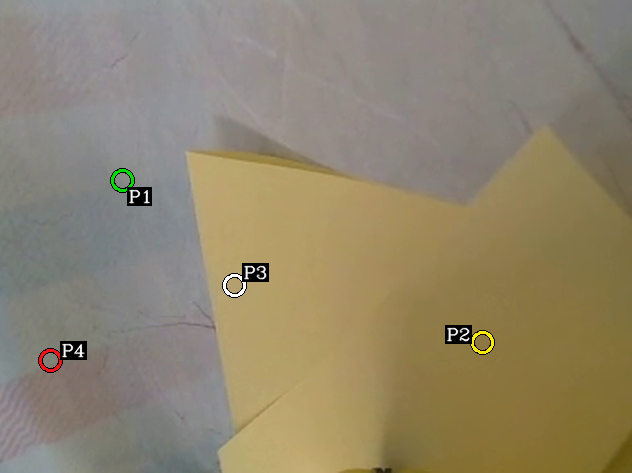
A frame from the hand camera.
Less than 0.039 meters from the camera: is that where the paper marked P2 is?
No.
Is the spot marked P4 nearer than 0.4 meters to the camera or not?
Yes.
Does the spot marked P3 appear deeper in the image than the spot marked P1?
No.
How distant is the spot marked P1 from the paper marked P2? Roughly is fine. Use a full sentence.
Measured point to point, the paper marked P2 and the spot marked P1 are 0.10 meters apart.
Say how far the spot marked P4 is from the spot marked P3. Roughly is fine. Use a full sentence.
The spot marked P4 and the spot marked P3 are 0.16 meters apart.
